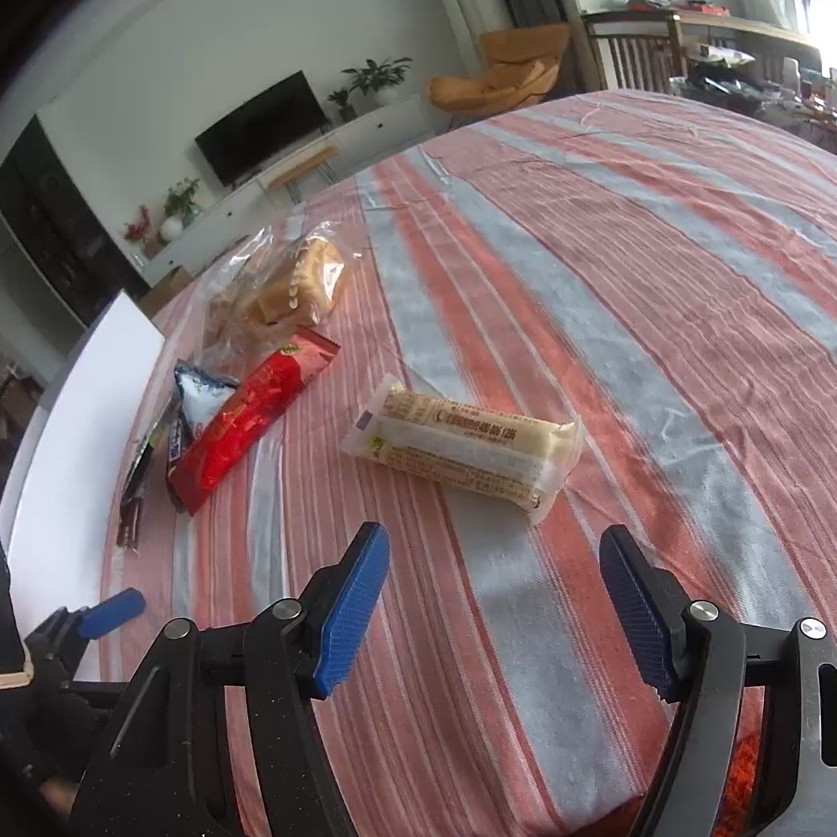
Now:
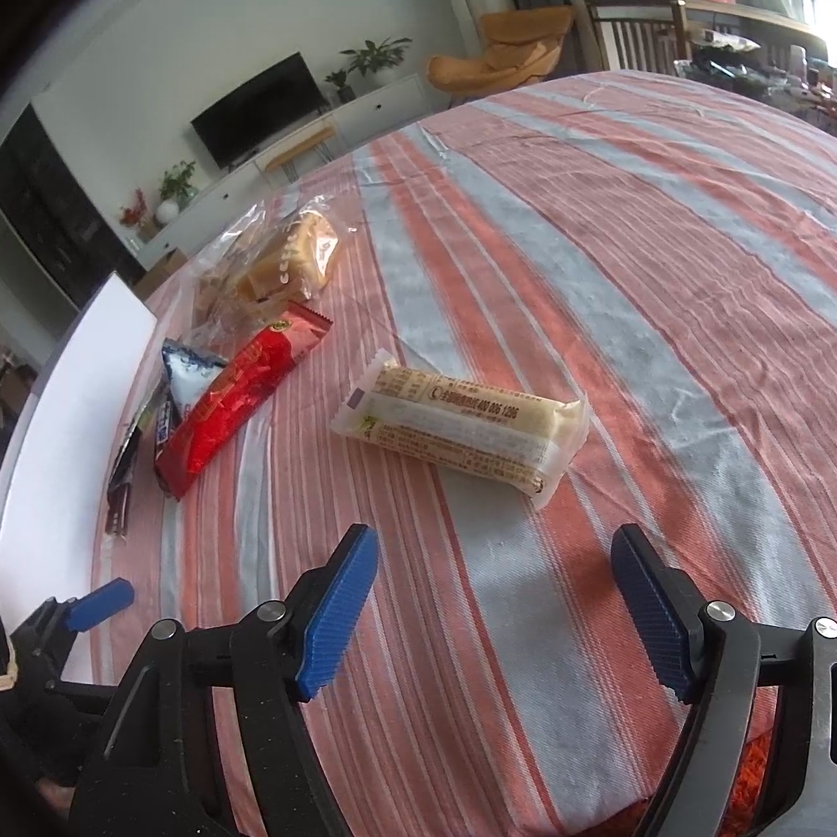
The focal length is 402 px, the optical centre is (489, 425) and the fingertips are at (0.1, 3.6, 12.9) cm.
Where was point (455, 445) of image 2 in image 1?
[458, 465]
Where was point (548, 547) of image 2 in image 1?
[546, 559]
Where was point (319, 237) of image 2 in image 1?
[326, 263]
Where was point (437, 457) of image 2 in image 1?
[442, 476]
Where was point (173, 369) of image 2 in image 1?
[185, 389]
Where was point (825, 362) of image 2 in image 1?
[811, 378]
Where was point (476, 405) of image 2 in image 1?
[477, 427]
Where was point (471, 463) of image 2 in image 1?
[474, 482]
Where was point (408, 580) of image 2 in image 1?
[415, 590]
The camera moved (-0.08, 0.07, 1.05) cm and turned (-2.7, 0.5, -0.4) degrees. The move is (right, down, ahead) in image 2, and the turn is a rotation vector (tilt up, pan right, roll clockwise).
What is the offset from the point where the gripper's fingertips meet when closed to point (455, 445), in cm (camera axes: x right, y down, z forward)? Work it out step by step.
Match in image 1: (458, 465)
Lens distortion: small
Without the rotation = (458, 465) rotated by (2.7, -0.5, 0.4) degrees = (454, 446)
Disparity in x = 454 − 455 = -1 px, too small to triangulate
Depth ≈ 13.7 cm
Right of the camera = (x − centre x) × depth / focal length = (455 − 489) × 13.7 / 402 = -1.2 cm
Down from the camera = (y − centre y) × depth / focal length = (445 − 425) × 13.7 / 402 = 0.7 cm
Offset = (right, down, depth) − fingertips = (-1.2, 0.7, 13.7) − (0.1, 3.6, 12.9) = (-1.3, -2.9, 0.8) cm
Between the fingers? no
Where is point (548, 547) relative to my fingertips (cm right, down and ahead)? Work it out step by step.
Match in image 1: (546, 559)
Lens distortion: small
Without the rotation = (546, 559) rotated by (2.7, -0.5, 0.4) degrees = (541, 538)
Disparity in y = 538 − 547 = -9 px, too small to triangulate
Depth ≈ 12.4 cm
Right of the camera ≈ 1.9 cm
Down from the camera ≈ 3.9 cm
Offset = (right, down, depth) − fingertips = (1.9, 3.9, 12.4) − (0.1, 3.6, 12.9) = (1.8, 0.3, -0.5) cm
Between the fingers? yes
